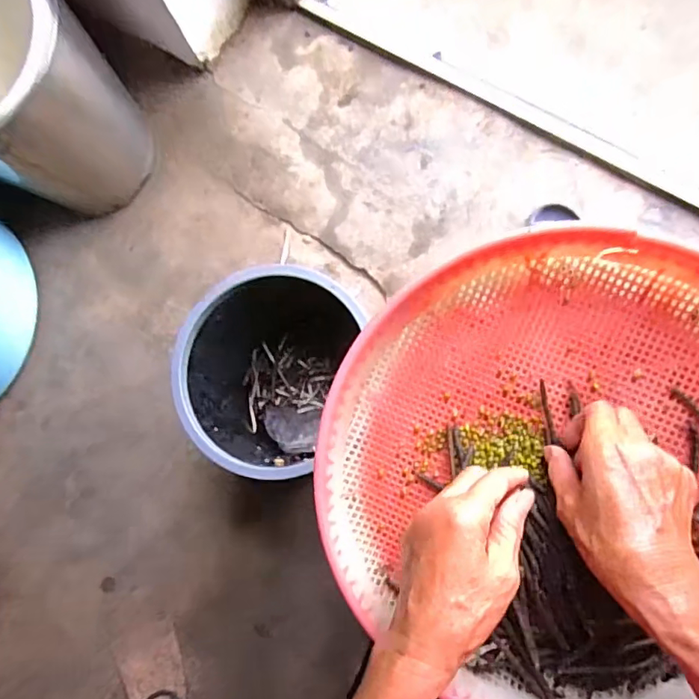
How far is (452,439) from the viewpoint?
0.400m

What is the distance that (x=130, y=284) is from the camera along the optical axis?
1.007 metres

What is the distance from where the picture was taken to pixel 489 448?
0.393m

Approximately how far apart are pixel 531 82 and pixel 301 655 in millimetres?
1021

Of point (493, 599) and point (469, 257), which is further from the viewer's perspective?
point (469, 257)

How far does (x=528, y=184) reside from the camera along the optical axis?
2.832 feet

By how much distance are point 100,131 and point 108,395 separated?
0.444 metres

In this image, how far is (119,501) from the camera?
3.066 ft

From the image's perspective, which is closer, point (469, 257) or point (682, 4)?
point (469, 257)

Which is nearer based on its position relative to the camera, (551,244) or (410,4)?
(551,244)

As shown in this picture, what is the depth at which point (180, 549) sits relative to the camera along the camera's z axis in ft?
2.936

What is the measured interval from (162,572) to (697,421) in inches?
33.70

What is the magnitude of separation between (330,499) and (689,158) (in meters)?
0.808

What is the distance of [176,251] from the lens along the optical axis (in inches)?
39.63

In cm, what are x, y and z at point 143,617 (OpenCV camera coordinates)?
(-35.8, 46.6, 84.9)

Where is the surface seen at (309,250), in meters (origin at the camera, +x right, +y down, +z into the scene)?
(-0.068, -0.166, 0.946)

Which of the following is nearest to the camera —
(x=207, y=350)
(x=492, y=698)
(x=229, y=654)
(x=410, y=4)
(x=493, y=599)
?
(x=493, y=599)

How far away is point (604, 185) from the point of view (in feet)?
2.757

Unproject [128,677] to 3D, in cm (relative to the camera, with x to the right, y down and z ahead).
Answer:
(-37.0, 55.1, 80.6)

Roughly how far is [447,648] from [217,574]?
0.720 meters

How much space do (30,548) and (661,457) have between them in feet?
3.675

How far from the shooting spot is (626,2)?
0.931 meters

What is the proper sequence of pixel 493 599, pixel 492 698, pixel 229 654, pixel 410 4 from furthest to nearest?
pixel 410 4, pixel 229 654, pixel 492 698, pixel 493 599
